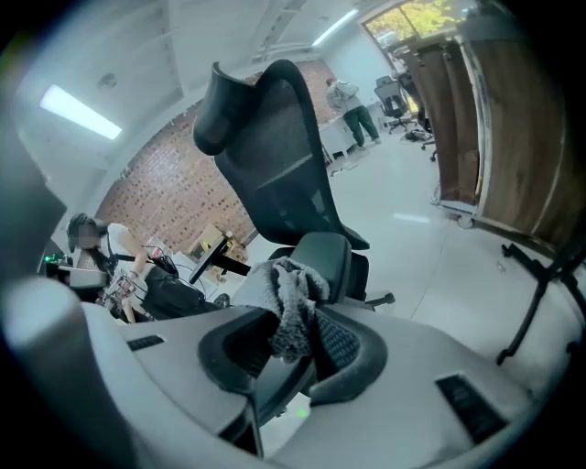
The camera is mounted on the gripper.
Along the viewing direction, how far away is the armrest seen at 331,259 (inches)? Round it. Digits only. 6
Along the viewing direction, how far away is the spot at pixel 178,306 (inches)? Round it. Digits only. 28
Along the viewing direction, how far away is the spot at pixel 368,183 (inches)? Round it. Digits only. 61
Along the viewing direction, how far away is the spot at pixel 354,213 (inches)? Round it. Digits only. 53
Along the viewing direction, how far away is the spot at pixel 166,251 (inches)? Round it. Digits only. 73
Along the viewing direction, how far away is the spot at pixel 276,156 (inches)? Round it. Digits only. 14
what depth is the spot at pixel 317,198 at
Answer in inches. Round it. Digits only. 14
